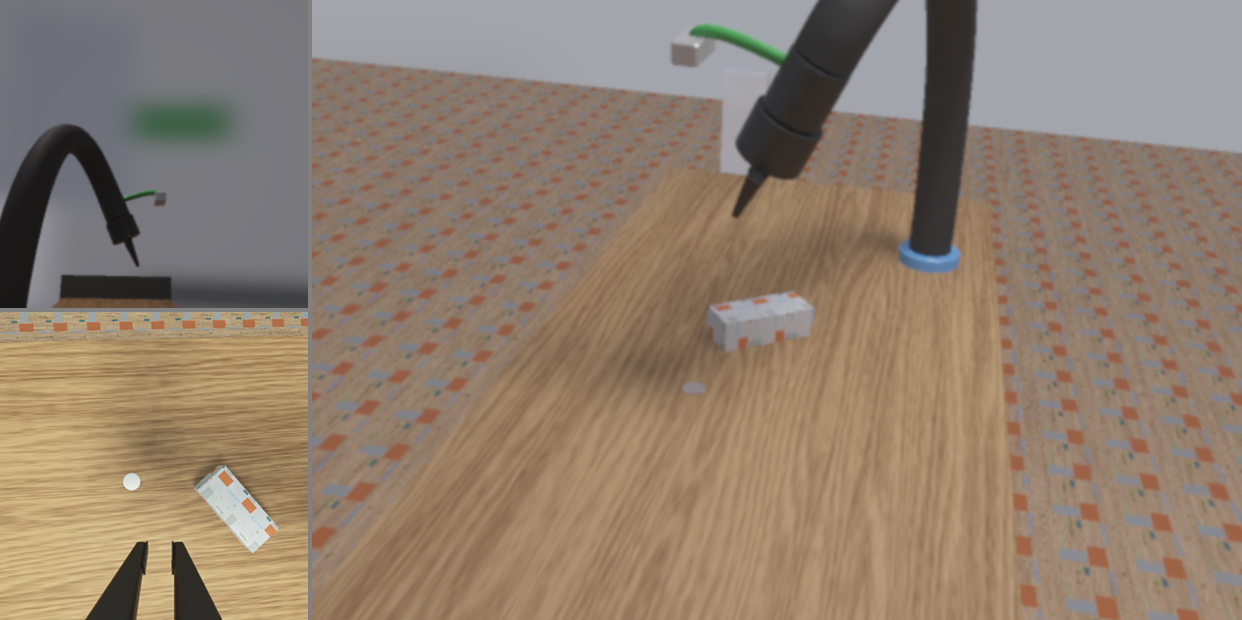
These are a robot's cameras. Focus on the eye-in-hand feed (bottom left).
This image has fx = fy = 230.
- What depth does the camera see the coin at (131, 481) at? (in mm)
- 358 mm
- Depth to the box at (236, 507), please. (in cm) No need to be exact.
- 32 cm
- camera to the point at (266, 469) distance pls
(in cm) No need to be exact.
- 36 cm
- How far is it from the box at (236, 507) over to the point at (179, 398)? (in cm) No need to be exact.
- 19 cm
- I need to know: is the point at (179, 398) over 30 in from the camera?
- no
